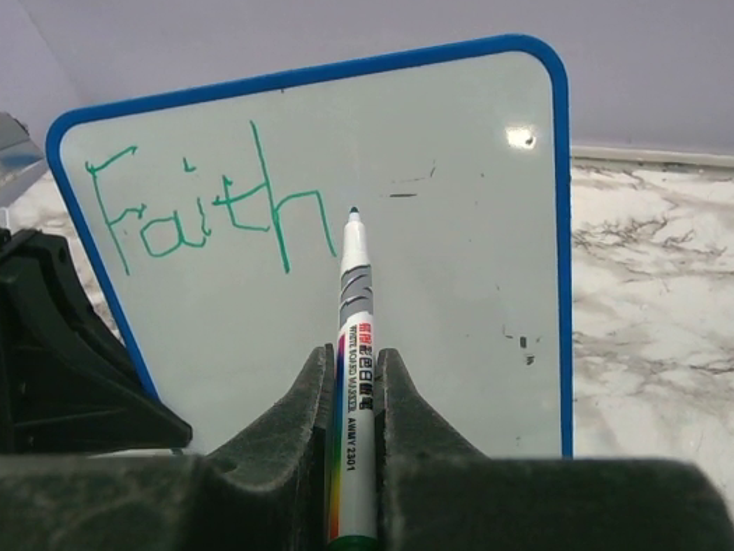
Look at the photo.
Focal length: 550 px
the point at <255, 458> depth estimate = 7.8 cm
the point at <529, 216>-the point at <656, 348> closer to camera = the point at <529, 216>
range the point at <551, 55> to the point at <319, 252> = 11.9 cm
